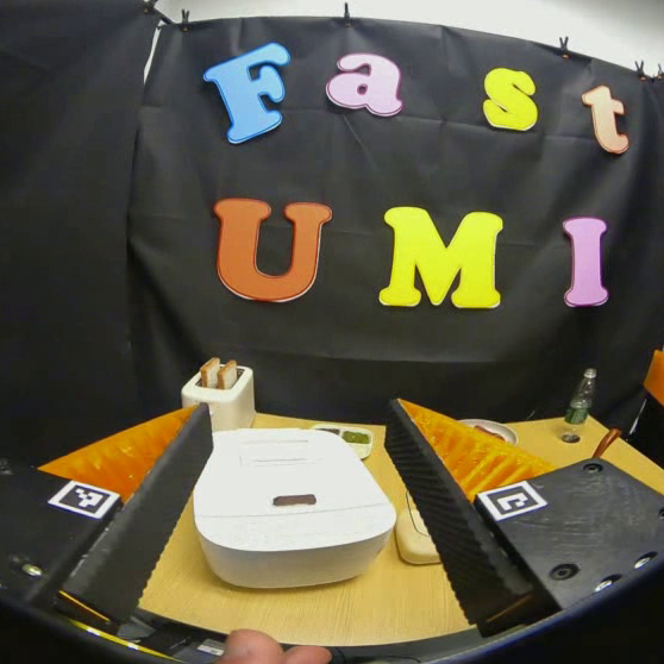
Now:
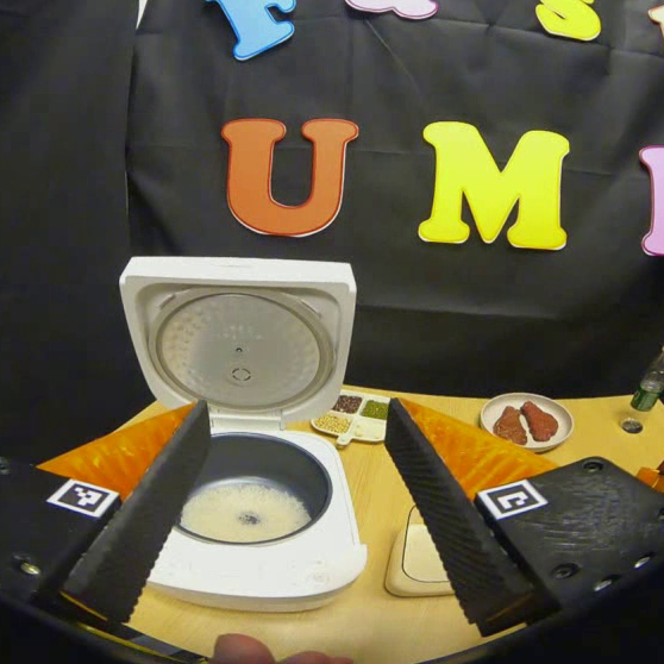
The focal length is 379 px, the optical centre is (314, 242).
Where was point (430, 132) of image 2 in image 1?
[390, 216]
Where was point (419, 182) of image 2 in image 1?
[380, 257]
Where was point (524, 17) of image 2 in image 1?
[473, 112]
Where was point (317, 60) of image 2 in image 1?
[299, 148]
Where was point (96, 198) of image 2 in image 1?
[99, 257]
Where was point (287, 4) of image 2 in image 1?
[277, 93]
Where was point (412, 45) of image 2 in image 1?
[379, 139]
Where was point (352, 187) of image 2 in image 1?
[325, 261]
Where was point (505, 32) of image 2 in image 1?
[456, 127]
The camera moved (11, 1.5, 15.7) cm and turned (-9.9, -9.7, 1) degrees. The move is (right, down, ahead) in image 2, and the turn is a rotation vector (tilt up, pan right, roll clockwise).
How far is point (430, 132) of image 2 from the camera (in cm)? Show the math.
In image 1: (390, 216)
Lens distortion: too large to triangulate
Depth by eye ~ 72.9 cm
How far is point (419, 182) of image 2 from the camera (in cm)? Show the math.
In image 1: (380, 257)
Lens distortion: too large to triangulate
Depth by eye ~ 75.4 cm
